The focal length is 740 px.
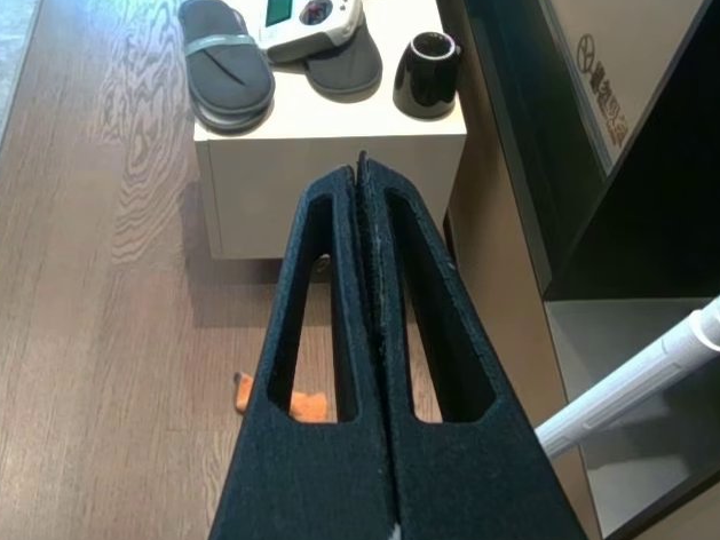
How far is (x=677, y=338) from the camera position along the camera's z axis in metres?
0.615

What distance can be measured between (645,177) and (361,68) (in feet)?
1.516

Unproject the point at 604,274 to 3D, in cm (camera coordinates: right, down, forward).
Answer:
(27.7, 0.3, 86.8)

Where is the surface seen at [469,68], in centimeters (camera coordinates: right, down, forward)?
(17.7, -33.1, 119.9)

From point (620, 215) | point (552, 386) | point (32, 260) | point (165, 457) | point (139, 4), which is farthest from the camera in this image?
point (139, 4)

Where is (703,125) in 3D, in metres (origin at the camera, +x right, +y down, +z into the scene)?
(0.307, -0.131, 0.679)

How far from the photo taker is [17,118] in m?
1.504

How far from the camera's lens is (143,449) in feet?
3.773

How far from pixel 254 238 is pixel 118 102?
602 millimetres

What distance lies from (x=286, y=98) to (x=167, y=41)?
31.91 inches

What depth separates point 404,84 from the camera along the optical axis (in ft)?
3.343

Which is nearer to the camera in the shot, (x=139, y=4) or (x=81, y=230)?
(x=81, y=230)

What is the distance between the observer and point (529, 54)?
0.949 metres

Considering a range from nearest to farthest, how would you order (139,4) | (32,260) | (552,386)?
(552,386) → (32,260) → (139,4)

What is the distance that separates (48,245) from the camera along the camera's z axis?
133.8cm

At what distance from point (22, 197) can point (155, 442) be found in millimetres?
584

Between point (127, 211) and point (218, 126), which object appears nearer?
point (218, 126)

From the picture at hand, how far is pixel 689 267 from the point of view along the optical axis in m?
0.870

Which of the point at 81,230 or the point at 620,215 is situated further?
the point at 81,230

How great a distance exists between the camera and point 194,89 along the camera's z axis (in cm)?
100.0

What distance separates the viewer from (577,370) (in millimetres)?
858

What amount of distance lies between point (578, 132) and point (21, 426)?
940 millimetres
